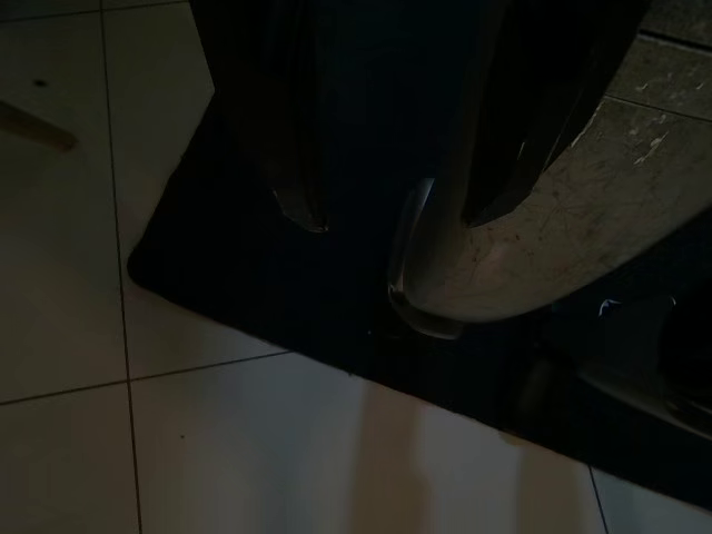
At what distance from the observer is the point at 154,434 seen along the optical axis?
1.878 feet

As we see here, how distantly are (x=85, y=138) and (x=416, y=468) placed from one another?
680 millimetres

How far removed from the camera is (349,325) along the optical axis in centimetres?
61.6

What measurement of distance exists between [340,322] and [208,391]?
19.8 cm

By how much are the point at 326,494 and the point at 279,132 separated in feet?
1.862

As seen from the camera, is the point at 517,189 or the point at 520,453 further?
the point at 520,453

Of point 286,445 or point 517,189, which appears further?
point 286,445

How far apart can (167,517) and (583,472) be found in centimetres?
53.7

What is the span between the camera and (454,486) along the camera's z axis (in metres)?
0.555

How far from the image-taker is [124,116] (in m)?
0.673

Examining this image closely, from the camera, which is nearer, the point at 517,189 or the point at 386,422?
the point at 517,189

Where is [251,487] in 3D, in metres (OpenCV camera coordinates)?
(-0.133, 0.268, 0.558)

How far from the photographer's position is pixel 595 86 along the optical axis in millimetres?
66

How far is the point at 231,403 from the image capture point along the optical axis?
1.895ft

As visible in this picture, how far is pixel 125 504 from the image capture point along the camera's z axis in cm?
55.8

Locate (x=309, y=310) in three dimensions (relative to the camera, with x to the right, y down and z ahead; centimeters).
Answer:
(-6.5, 4.8, 62.0)

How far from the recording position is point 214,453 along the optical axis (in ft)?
1.860

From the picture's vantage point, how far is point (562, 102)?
0.067 metres

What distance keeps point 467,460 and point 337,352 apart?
21.8 cm

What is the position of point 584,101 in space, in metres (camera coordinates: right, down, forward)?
(0.035, -0.027, 0.068)

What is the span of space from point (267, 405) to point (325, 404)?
7.6 cm
